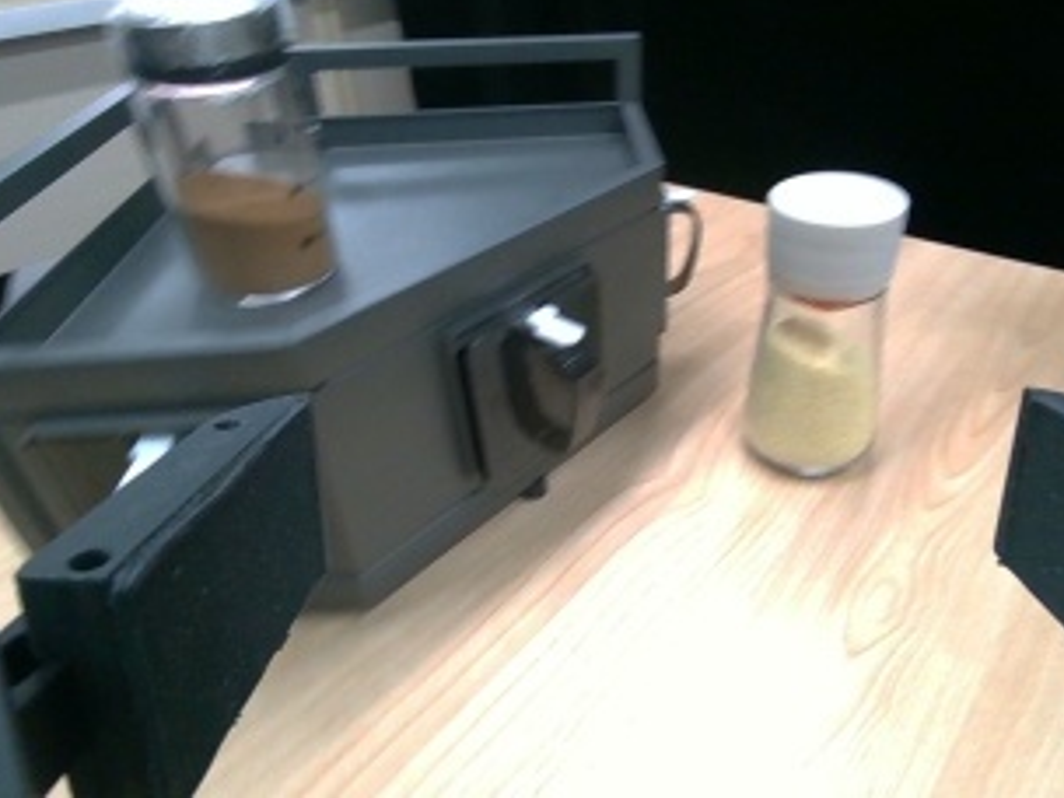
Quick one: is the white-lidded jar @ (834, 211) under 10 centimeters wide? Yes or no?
Yes.
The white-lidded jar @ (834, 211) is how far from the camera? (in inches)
Around 13.8 inches.
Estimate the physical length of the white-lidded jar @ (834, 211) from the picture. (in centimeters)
Around 16.2 centimeters.
